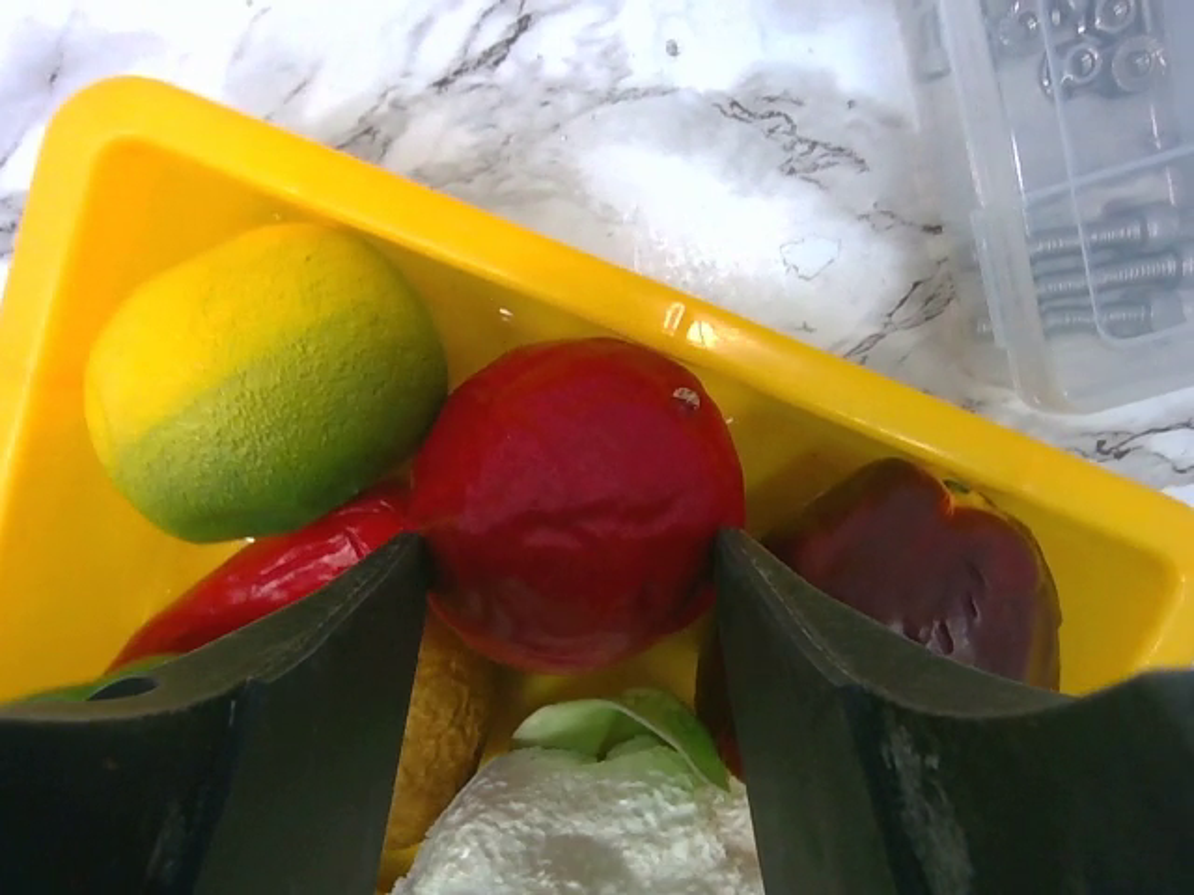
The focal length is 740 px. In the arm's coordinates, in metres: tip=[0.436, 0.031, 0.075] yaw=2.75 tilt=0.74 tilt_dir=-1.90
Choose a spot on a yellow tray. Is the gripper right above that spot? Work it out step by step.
Yellow tray: at (152, 172)
Spot straight below the gripper: (572, 548)
Error right in the picture ≈ -0.080 m
Error up in the picture ≈ 0.075 m
Picture right, in the arm's axes = (cos(yaw), sin(yaw)) = (cos(2.75), sin(2.75)) = (-0.924, 0.382)
Picture up, in the arm's axes = (-sin(yaw), cos(yaw)) = (-0.382, -0.924)
Move = error right × picture right + error up × picture up = -0.080 × (-0.924, 0.382) + 0.075 × (-0.382, -0.924) = (0.045, -0.100) m
Goal = tip + move = (0.436, 0.031) + (0.045, -0.100) = (0.481, -0.069) m
Length of the move = √(0.045² + (-0.100)²) = 0.110 m
Lined up (within 0.02 m)? 0.110 ≥ 0.02, so no
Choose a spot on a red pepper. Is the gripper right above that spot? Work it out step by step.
Red pepper: at (275, 569)
Spot straight below the gripper: (572, 548)
Error right in the picture ≈ -0.073 m
Error up in the picture ≈ -0.011 m
Picture right, in the arm's axes = (cos(yaw), sin(yaw)) = (cos(2.75), sin(2.75)) = (-0.924, 0.382)
Picture up, in the arm's axes = (-sin(yaw), cos(yaw)) = (-0.382, -0.924)
Move = error right × picture right + error up × picture up = -0.073 × (-0.924, 0.382) + (-0.011) × (-0.382, -0.924) = (0.072, -0.018) m
Goal = tip + move = (0.436, 0.031) + (0.072, -0.018) = (0.508, 0.013) m
Length of the move = √(0.072² + (-0.018)²) = 0.074 m
Lined up (within 0.02 m)? 0.074 ≥ 0.02, so no
